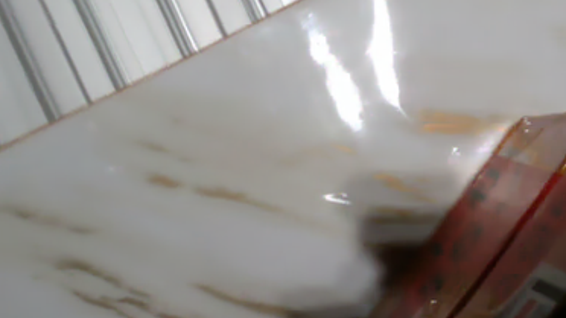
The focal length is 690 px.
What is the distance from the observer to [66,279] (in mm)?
415

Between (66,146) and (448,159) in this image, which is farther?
(66,146)

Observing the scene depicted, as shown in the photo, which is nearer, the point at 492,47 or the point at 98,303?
the point at 492,47

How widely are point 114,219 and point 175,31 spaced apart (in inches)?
4.60

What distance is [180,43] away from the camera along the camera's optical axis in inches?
15.97

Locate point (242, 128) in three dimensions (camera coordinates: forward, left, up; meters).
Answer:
(0.401, 0.023, 0.018)

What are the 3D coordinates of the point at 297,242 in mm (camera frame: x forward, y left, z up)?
(399, -8, -49)

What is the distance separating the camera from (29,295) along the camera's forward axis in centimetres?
41.8

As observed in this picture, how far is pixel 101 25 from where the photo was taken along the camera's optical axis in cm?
41.1

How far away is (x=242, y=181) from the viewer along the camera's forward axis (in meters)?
0.401

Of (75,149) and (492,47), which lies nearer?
(492,47)

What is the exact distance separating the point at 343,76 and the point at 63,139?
0.170 m

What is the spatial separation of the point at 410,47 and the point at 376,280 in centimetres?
13.3

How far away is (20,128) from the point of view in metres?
0.418

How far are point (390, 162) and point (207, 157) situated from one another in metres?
0.106

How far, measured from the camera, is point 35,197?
416 mm

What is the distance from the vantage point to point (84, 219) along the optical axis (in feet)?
1.355

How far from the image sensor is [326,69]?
39.5 centimetres

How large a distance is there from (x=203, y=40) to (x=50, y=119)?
0.340 feet

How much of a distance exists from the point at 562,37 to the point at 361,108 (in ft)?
0.374

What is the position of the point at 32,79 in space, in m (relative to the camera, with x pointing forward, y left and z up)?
(0.417, 0.149, 0.047)
